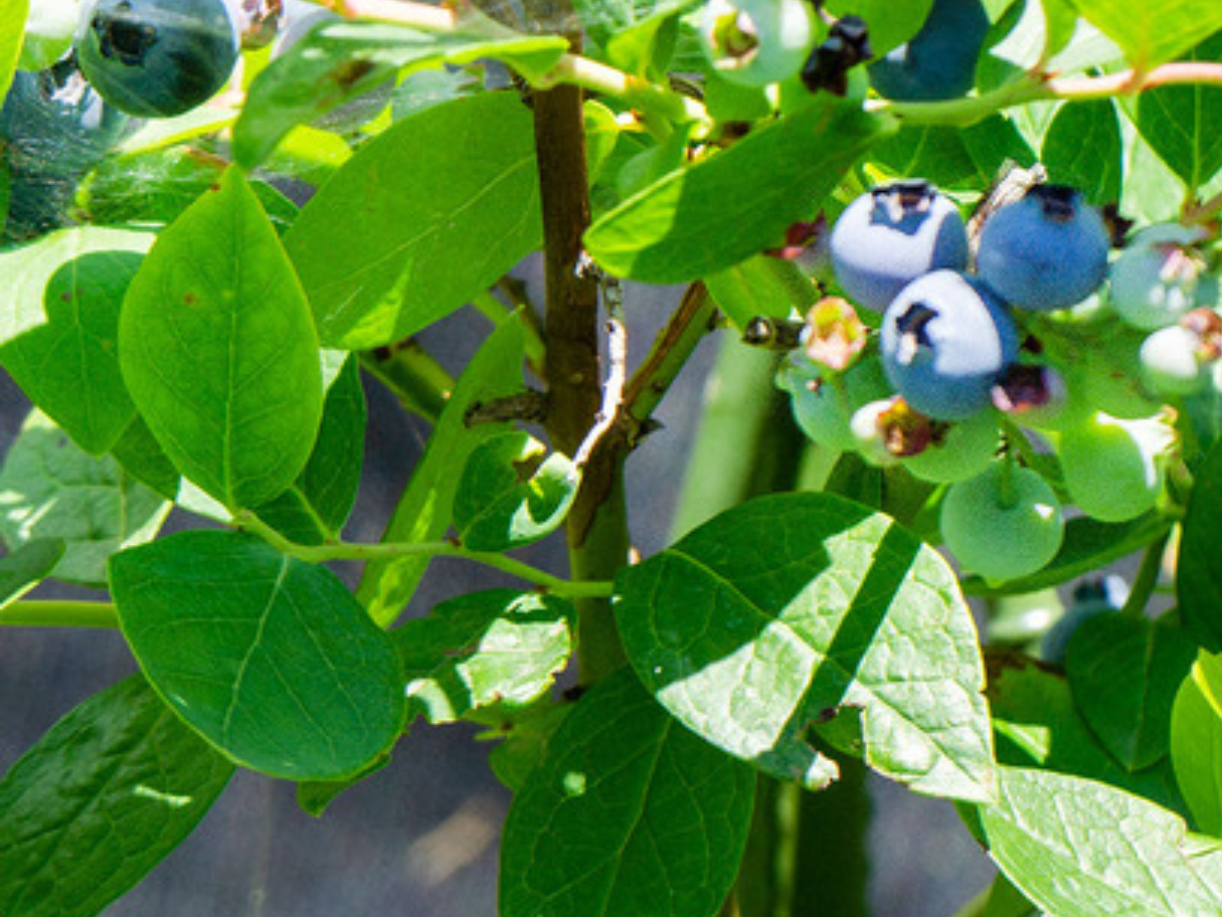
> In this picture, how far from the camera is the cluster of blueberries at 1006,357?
294 millimeters
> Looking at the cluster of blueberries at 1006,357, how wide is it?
39 millimeters
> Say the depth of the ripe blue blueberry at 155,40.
309 millimeters
